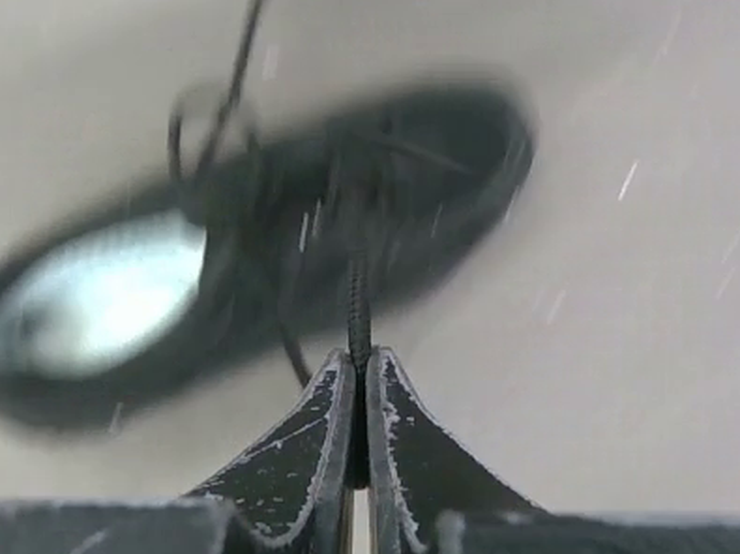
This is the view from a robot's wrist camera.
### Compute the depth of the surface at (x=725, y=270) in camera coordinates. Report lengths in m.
Its depth is about 0.421 metres.

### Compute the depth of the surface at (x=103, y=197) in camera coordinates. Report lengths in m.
Its depth is about 0.364 metres.

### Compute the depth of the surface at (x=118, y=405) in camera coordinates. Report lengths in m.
Its depth is about 0.289 metres.

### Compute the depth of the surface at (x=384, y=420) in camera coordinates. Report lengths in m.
Its depth is about 0.104 metres.

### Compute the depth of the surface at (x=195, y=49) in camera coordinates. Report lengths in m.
Its depth is about 0.379 metres.

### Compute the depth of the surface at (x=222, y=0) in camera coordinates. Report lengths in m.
Its depth is about 0.384 metres.

